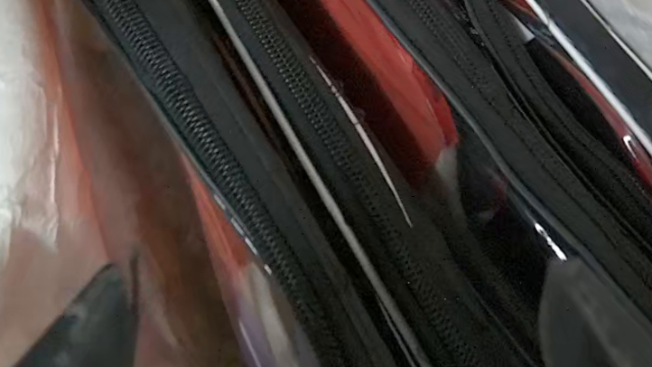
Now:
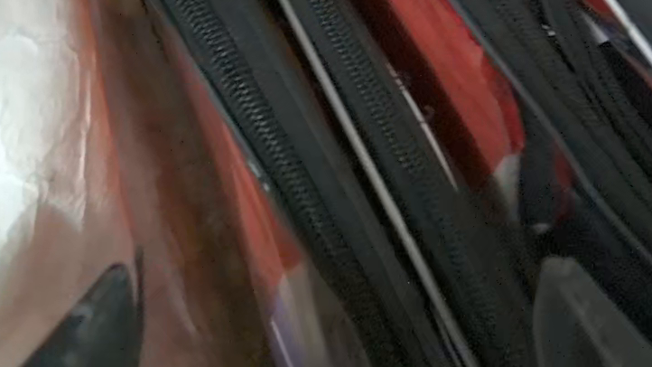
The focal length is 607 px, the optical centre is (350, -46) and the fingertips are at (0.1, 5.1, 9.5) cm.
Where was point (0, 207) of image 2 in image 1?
out of view
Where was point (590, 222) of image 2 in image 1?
[520, 210]
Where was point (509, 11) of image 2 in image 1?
[432, 19]
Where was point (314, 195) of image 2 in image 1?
[259, 206]
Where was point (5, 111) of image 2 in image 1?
out of view
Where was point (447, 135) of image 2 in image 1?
[385, 135]
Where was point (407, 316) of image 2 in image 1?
[351, 322]
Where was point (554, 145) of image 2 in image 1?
[479, 141]
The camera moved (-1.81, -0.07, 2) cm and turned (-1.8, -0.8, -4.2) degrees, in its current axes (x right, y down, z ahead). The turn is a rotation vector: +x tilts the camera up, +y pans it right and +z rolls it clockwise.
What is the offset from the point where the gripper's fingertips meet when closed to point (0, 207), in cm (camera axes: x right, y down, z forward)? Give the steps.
Match in image 1: out of view, so can't triangulate
Estimated depth ≈ 15.1 cm
Right of the camera ≈ -8.7 cm
Down from the camera ≈ 5.9 cm
From the fingertips = (right, down, depth) - fingertips = (-8.7, 5.9, 15.1) - (0.1, 5.1, 9.5) = (-8.8, 0.8, 5.6) cm
If I closed now, would that point be between the fingertips? no
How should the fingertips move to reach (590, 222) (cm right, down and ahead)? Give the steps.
Match in image 1: (520, 210)
Lens distortion: small
Without the rotation = (520, 210) rotated by (1.8, 0.8, 4.2) degrees = (509, 201)
Disparity in x = 509 - 590 = -81 px
Pixels from centre = 509 - 350 = 159 px
Depth = (focal length × move right - pixels from centre × move ahead) / disparity = (607 × (-1.81) - 159 × 2) / (-81) = (-1098.67 - 318) / (-81) = -1416.67 / (-81) = 17.5 cm
Right of the camera ≈ 6.9 cm
Down from the camera ≈ 7.2 cm
From the fingertips = (right, down, depth) - fingertips = (6.9, 7.2, 17.5) - (0.1, 5.1, 9.5) = (6.8, 2.1, 8.0) cm
If I closed now, would that point be between the fingertips? no
